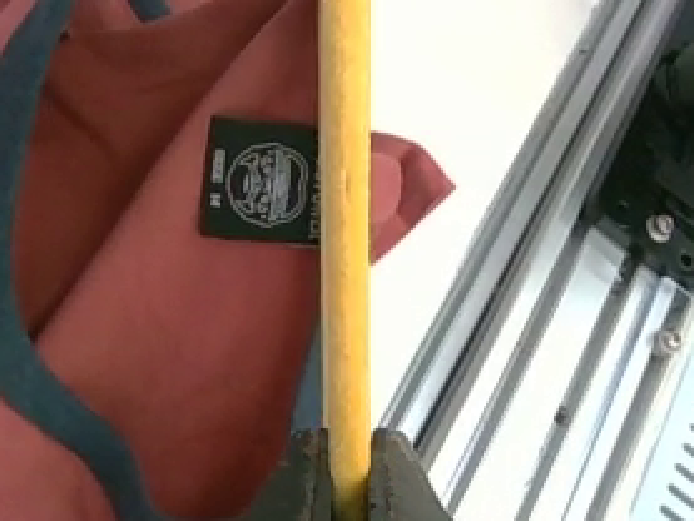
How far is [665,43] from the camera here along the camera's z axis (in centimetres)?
51.2

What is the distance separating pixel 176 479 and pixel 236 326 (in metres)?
0.054

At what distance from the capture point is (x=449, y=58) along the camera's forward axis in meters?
0.460

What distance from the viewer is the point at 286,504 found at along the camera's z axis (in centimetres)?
10.9

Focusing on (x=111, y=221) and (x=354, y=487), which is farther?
(x=111, y=221)

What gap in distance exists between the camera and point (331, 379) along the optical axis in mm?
126

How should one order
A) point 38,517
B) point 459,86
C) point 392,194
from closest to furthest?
point 38,517 < point 392,194 < point 459,86

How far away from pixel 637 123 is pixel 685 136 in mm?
26

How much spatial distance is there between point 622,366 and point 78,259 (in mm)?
245

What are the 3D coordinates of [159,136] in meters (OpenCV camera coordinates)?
(-0.062, -0.041, 0.329)

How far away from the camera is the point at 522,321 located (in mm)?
425

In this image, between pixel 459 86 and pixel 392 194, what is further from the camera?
pixel 459 86

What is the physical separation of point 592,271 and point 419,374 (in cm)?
10.8

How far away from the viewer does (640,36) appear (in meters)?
0.517

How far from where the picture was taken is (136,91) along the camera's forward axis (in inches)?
12.78

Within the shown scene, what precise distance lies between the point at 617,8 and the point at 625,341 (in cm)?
18.7

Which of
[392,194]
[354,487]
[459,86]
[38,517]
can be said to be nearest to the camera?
[354,487]

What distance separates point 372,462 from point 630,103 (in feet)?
1.330

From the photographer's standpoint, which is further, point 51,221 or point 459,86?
point 459,86

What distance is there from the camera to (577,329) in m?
0.436

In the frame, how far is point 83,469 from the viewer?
307mm

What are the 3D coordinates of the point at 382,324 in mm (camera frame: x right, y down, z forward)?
(14, 26, 398)

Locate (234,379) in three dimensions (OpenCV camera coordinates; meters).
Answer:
(-0.037, 0.039, 0.320)
